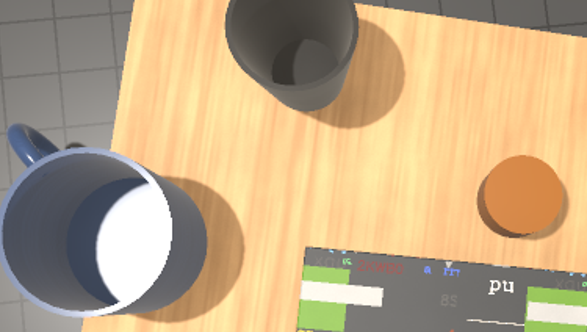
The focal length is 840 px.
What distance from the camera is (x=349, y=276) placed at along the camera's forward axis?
45.2cm

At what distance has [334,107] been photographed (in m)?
0.537

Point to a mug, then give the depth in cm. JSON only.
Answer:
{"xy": [96, 230], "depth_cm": 53.4}

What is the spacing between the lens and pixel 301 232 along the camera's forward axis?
527 mm

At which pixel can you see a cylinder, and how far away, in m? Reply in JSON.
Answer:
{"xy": [520, 196], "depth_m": 0.482}

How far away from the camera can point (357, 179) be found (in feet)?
1.735

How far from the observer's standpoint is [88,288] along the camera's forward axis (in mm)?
529

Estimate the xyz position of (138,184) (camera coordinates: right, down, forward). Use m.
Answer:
(-0.092, 0.012, 0.537)

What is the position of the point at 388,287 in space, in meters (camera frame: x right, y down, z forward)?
(0.051, 0.065, 0.449)

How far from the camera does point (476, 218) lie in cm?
51.8

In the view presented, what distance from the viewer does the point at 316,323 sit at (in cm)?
45.0

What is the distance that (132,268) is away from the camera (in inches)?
20.82
